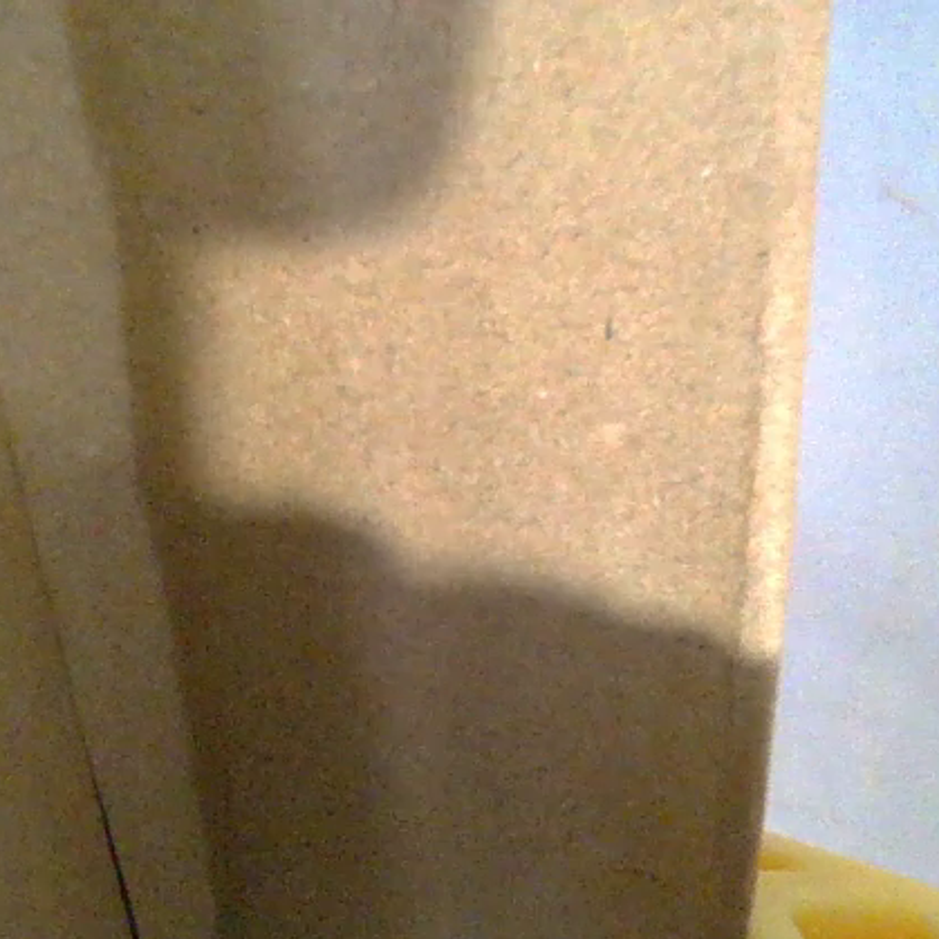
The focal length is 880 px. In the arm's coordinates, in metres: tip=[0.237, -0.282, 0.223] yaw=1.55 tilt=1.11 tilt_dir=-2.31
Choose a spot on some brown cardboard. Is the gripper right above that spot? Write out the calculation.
Brown cardboard: pixel (447, 451)
Going straight down, the gripper lands: right of the picture
Error right in the picture ≈ 0.036 m (measured in the arm's xy plane; from this camera angle, the point appears left of the landing spot)
Error up in the picture ≈ 0.033 m
Picture right, in the arm's axes = (cos(yaw), sin(yaw)) = (cos(1.55), sin(1.55)) = (0.021, 1.000)
Picture up, in the arm's axes = (-sin(yaw), cos(yaw)) = (-1.000, 0.021)
Move = error right × picture right + error up × picture up = 0.036 × (0.021, 1.000) + 0.033 × (-1.000, 0.021) = (-0.032, 0.037) m
Goal = tip + move = (0.237, -0.282) + (-0.032, 0.037) = (0.205, -0.245) m
Distance to move = √((-0.032)² + 0.037²) = 0.049 m
Lined up (within 0.02 m)? 0.049 ≥ 0.02, so no
